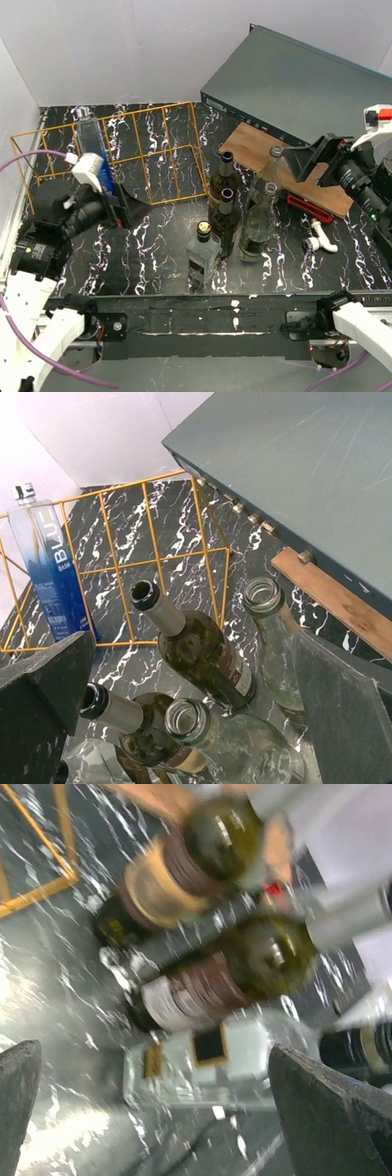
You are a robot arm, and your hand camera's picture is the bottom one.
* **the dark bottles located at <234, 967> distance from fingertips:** 6.7 inches
